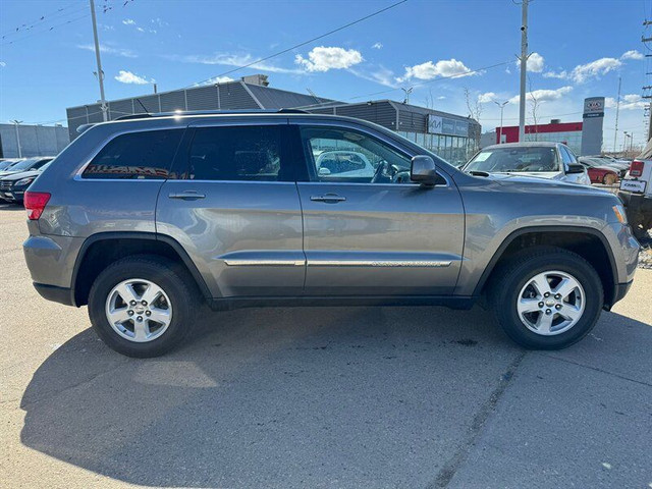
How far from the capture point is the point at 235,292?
138 inches

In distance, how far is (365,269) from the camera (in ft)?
11.1

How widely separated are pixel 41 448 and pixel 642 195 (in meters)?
7.87

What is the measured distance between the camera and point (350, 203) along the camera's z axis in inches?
132

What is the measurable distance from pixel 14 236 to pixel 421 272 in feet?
30.9

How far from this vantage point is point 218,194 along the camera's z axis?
335 centimetres

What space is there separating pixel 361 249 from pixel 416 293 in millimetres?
605

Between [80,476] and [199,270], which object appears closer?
[80,476]

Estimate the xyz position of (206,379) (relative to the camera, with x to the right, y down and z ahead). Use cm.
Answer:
(-89, 100, 325)

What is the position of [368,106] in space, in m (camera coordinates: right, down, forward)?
(2.88, -9.42, 29.88)

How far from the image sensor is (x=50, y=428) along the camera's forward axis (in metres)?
2.69

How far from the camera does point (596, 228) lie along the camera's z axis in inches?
136

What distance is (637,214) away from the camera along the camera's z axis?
6.70 meters

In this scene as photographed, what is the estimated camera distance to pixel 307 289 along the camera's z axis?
11.5 feet

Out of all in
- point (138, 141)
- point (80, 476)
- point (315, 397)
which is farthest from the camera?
point (138, 141)

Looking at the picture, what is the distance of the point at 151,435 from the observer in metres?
2.61

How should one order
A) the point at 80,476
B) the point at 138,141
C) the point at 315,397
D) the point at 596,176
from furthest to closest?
the point at 596,176 > the point at 138,141 > the point at 315,397 > the point at 80,476

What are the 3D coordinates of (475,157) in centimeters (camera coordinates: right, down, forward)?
(294, -171, 862)

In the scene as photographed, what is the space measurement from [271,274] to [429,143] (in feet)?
106

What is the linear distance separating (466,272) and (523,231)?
1.78 ft

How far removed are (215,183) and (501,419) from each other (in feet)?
8.47

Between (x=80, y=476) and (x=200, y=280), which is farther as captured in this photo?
(x=200, y=280)

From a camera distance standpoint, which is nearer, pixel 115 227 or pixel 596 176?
pixel 115 227
